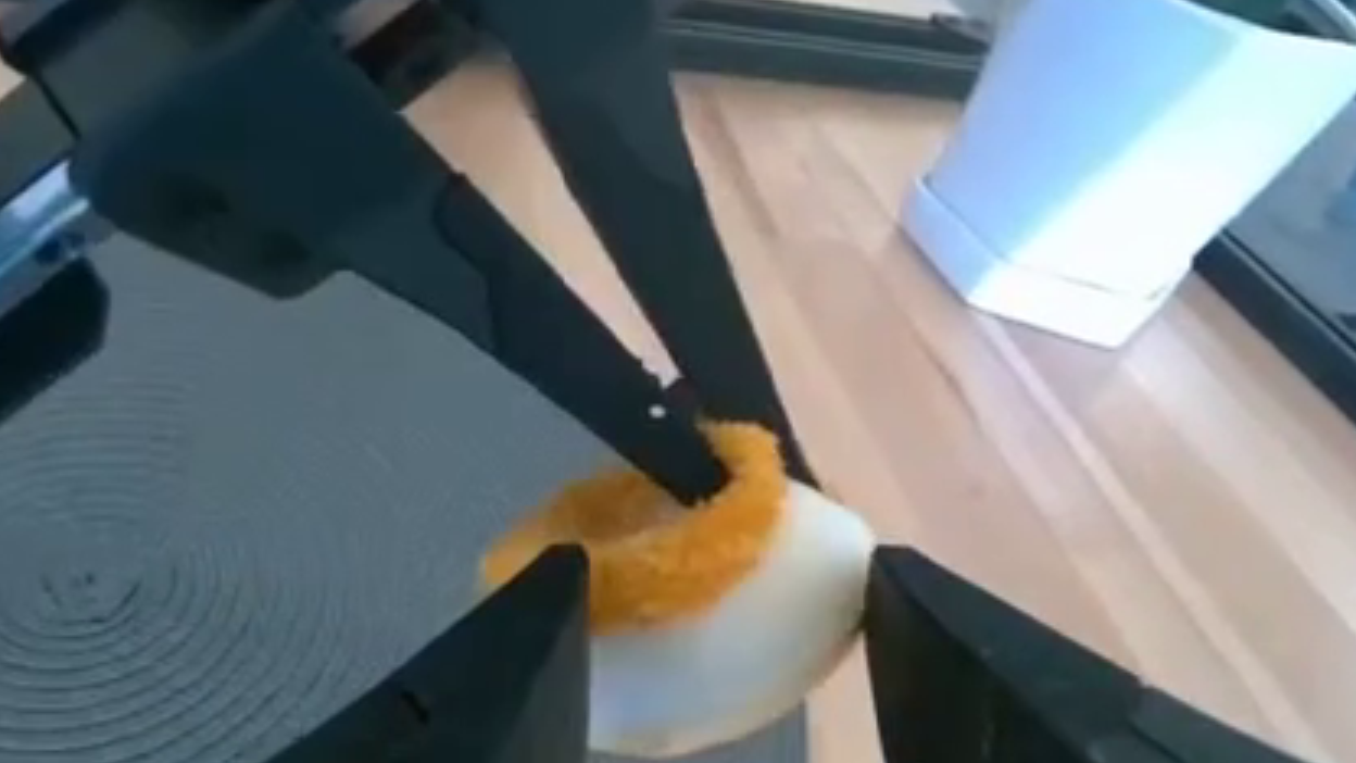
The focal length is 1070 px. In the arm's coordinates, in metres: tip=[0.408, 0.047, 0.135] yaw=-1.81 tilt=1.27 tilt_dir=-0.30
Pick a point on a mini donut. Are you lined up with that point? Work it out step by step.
Mini donut: at (679, 611)
Going straight down, the gripper lands at: (718, 621)
Offset right in the image ≈ -0.004 m
Offset up in the image ≈ 0.001 m
Image right, in the arm's axes = (cos(yaw), sin(yaw)) = (cos(-1.81), sin(-1.81)) = (-0.237, -0.972)
Image up, in the arm's axes = (-sin(yaw), cos(yaw)) = (0.972, -0.237)
Move = offset right * image right + offset up * image up = -0.004 * (-0.237, -0.972) + 0.001 * (0.972, -0.237) = (0.002, 0.004) m
Target = tip + move = (0.408, 0.047) + (0.002, 0.004) = (0.410, 0.051) m
Length of the move = sqrt(0.002^2 + 0.004^2) = 0.004 m
Lined up (within 0.02 m)? 0.004 < 0.02, so yes
